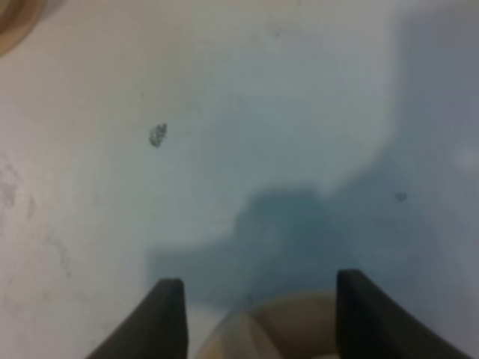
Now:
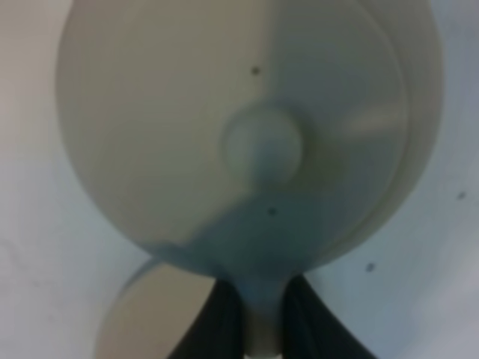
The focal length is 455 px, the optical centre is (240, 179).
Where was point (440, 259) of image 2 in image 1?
out of view
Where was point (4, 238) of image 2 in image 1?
[54, 224]
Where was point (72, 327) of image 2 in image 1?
hidden
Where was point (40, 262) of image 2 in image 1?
[89, 257]
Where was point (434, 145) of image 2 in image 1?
out of view
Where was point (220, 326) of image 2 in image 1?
on the gripper
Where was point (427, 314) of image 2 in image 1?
out of view
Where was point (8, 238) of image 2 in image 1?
[58, 225]
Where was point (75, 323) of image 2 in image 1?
hidden
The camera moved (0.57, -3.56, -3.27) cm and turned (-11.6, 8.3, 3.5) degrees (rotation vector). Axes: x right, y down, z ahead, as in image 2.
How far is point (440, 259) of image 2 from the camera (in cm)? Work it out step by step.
In image 1: out of view, so can't triangulate
Depth by eye: about 25.5 cm
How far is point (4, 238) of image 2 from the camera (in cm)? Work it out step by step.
In image 1: (54, 224)
Lens distortion: small
Corrected for the turn = (54, 224) rotated by (11.6, -8.3, -3.5) degrees = (-27, 146)
Shift in y = 146 - 238 = -92 px
Pixels from centre = 146 - 179 = -33 px
Depth = (focal length * move down - pixels from centre * move ahead) / shift = (455 * (-3.56) - (-33) * (-3.27)) / (-92) = (-1619.8 - 107.91) / (-92) = -1727.71 / (-92) = 18.8 cm
